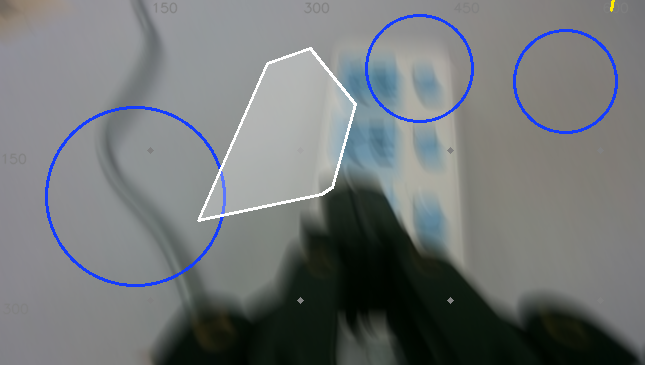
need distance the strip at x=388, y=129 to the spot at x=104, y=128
It's about 200 millimeters.
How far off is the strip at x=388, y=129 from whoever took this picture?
The strip at x=388, y=129 sits about 182 millimeters away.
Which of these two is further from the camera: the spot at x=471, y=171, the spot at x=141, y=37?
The spot at x=141, y=37, I'd say.
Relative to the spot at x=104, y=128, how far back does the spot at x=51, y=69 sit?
The gap is 40 millimeters.
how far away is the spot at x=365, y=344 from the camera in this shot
Estimated at 157 millimeters.
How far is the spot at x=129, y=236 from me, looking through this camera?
The spot at x=129, y=236 sits about 198 millimeters away.
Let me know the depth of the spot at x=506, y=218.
Roughly 183 millimeters.
